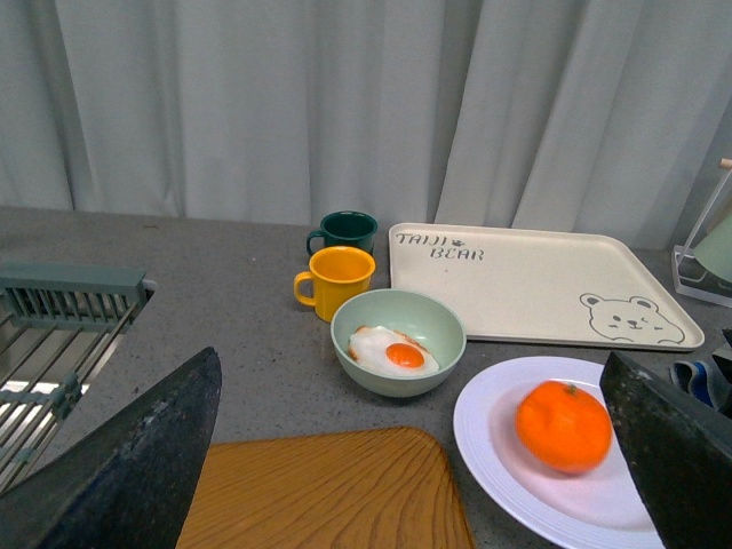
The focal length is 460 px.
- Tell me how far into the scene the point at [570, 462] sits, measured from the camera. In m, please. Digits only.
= 0.350
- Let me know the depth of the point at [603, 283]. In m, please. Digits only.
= 0.651
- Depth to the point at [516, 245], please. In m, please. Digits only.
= 0.729
